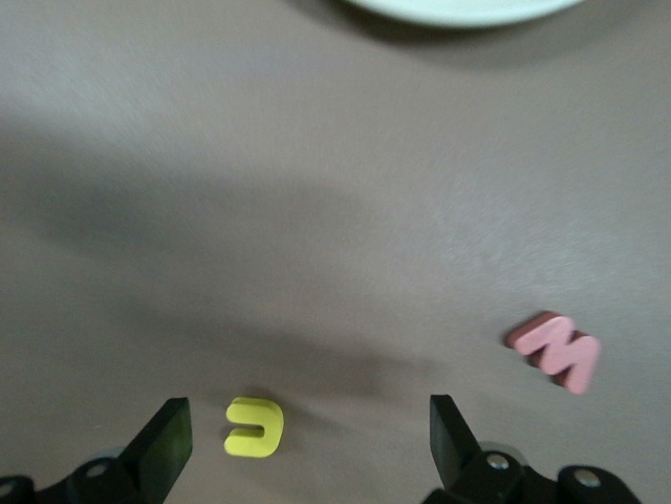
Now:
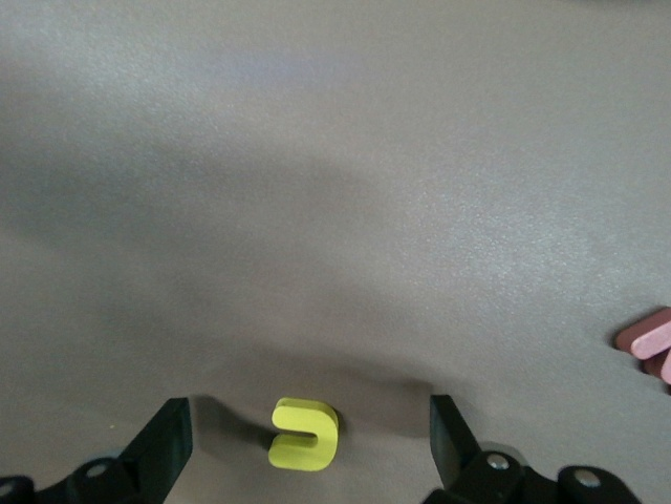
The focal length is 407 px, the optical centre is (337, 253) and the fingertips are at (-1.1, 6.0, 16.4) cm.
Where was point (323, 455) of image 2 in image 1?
[269, 443]
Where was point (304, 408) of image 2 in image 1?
[254, 405]
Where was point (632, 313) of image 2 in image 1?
[519, 317]
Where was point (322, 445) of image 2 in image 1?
[268, 436]
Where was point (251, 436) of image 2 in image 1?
[210, 429]
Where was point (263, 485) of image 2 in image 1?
[221, 470]
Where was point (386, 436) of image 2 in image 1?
[324, 424]
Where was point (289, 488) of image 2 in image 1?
[244, 473]
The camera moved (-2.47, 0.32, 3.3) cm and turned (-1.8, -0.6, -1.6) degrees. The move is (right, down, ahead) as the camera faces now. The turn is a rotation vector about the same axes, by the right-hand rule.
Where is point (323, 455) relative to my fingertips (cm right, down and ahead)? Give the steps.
Same point in image 1: (269, 443)
Lens distortion: small
With the camera's turn undone = (269, 443) rotated by (1.8, 0.6, 1.6) degrees = (269, 425)
Parallax in x = 269 − 323 = -54 px
Pixels from centre = 269 − 337 = -68 px
Depth = (focal length × move right − pixels from centre × move ahead) / parallax = (407 × (-2.47) − (-68) × 3.3) / (-54) = (-1005.29 − (-224.4)) / (-54) = -780.89 / (-54) = 14.5 cm
Right of the camera = (x − centre x) × depth / focal length = (323 − 337) × 14.5 / 407 = -0.5 cm
Down from the camera = (y − centre y) × depth / focal length = (455 − 253) × 14.5 / 407 = 7.2 cm
Offset = (right, down, depth) − fingertips = (-0.5, 7.2, 14.5) − (-1.1, 6.0, 16.4) = (0.6, 1.2, -1.9) cm
Would closing now pinch that exact spot? maybe
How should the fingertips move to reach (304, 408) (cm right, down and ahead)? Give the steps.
Same point in image 1: (254, 405)
Lens distortion: small
With the camera's turn undone = (254, 405) rotated by (1.8, 0.6, 1.6) degrees = (255, 388)
Parallax in x = 255 − 304 = -49 px
Pixels from centre = 255 − 337 = -82 px
Depth = (focal length × move right − pixels from centre × move ahead) / parallax = (407 × (-2.47) − (-82) × 3.3) / (-49) = (-1005.29 − (-270.6)) / (-49) = -734.69 / (-49) = 15.0 cm
Right of the camera = (x − centre x) × depth / focal length = (304 − 337) × 15.0 / 407 = -1.2 cm
Down from the camera = (y − centre y) × depth / focal length = (408 − 253) × 15.0 / 407 = 5.7 cm
Offset = (right, down, depth) − fingertips = (-1.2, 5.7, 15.0) − (-1.1, 6.0, 16.4) = (-0.1, -0.3, -1.4) cm
Would closing now pinch that exact spot? yes
